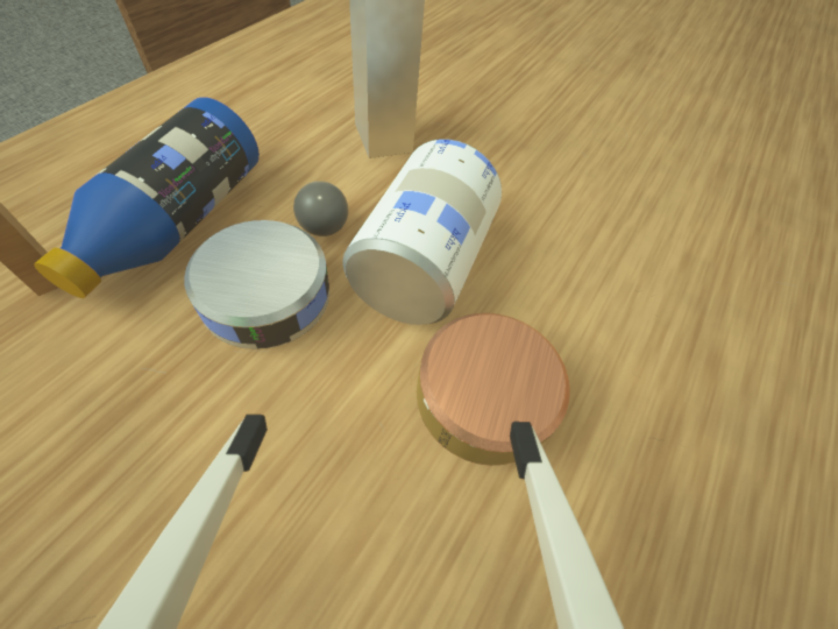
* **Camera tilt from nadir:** 34 degrees
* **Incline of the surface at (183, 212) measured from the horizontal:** 83 degrees
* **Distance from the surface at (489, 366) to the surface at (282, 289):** 130 millimeters
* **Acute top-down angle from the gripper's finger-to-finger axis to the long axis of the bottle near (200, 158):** 69 degrees
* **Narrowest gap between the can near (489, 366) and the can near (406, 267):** 5 millimeters
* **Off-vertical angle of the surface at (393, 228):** 78 degrees
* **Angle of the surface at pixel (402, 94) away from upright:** 0 degrees
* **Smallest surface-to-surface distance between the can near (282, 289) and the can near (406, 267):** 12 millimeters
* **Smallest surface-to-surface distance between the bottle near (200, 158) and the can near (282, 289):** 24 millimeters
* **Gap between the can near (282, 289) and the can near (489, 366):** 75 millimeters
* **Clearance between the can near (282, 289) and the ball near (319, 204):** 12 millimeters
